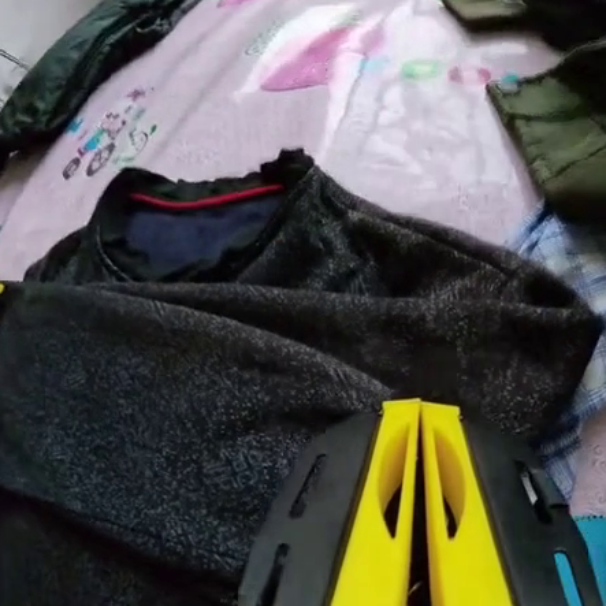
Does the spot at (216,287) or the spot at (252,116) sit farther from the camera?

The spot at (252,116).

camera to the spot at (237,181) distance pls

315 mm.

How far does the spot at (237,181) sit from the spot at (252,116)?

89 mm.

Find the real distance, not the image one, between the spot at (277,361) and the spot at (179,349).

72 mm.

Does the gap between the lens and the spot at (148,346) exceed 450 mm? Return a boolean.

False

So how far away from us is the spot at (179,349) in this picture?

237 mm.

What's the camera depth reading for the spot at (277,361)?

201 mm.

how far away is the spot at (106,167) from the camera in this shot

442 mm.

